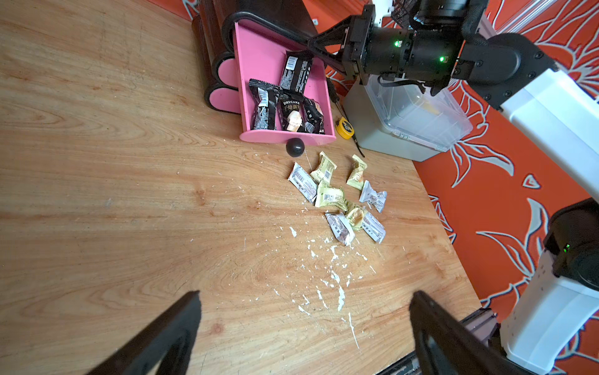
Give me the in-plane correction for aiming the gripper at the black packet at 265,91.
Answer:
left: 58 mm, up: 58 mm
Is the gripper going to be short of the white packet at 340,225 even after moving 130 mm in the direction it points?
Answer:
yep
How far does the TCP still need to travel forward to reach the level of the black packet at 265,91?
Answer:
284 mm
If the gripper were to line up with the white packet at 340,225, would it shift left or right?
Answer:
right
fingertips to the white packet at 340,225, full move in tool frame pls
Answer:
right: 76 mm, down: 180 mm, forward: 281 mm
